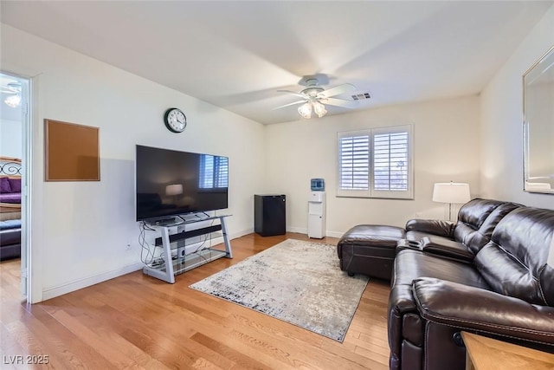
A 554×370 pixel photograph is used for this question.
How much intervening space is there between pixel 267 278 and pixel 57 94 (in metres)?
3.00

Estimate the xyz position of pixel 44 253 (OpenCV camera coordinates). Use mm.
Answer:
(-2315, 681, 2287)

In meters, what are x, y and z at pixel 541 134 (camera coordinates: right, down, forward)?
(2.17, -0.41, 1.88)

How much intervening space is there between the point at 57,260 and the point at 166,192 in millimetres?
1228

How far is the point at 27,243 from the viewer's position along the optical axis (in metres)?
2.24

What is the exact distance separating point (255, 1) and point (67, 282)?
3.25 m

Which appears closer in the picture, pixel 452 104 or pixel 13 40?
pixel 13 40

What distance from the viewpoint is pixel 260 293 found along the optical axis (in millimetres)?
2418

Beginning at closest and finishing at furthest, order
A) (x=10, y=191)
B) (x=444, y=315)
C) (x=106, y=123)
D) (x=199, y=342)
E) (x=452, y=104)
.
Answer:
(x=444, y=315) < (x=199, y=342) < (x=106, y=123) < (x=452, y=104) < (x=10, y=191)

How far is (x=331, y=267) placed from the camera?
10.2 ft

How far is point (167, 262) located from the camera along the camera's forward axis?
8.95 feet

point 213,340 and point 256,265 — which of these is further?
point 256,265

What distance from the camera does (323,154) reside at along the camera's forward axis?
4.86m

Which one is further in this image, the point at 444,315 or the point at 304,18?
the point at 304,18

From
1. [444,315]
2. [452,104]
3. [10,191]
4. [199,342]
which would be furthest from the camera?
[10,191]

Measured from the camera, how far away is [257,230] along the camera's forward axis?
5.07 meters

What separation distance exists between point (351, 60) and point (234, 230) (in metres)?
3.56

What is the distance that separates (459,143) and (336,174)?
2054 mm

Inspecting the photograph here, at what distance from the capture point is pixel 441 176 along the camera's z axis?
385 centimetres

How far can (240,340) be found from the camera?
5.69 feet

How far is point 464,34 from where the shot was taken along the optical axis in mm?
2098

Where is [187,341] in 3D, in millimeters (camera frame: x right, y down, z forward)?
(-671, 1173, 1719)

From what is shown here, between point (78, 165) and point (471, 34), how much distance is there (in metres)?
4.13
